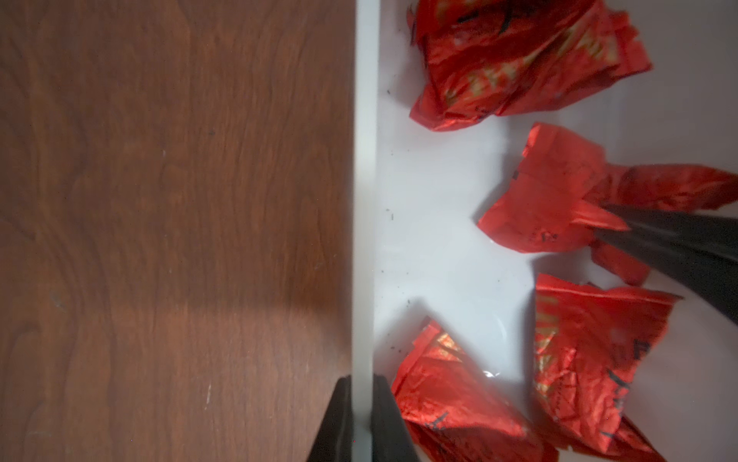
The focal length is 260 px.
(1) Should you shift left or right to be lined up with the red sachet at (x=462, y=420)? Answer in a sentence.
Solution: Aligning the TCP with the red sachet at (x=462, y=420) requires a shift to the right.
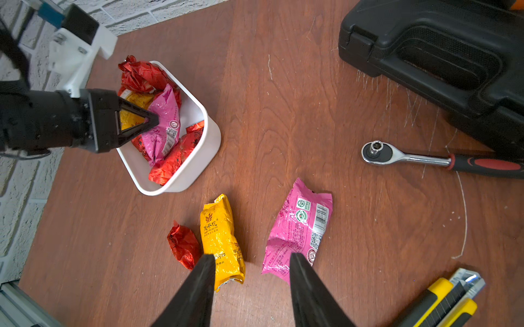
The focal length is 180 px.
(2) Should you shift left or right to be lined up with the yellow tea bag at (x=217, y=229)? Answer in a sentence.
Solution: Aligning the TCP with the yellow tea bag at (x=217, y=229) requires a shift to the left.
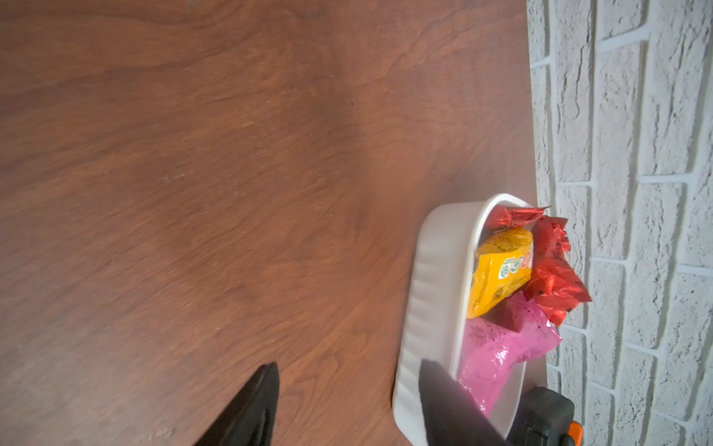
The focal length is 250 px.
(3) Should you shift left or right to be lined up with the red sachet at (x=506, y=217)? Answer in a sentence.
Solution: Aligning the TCP with the red sachet at (x=506, y=217) requires a shift to the right.
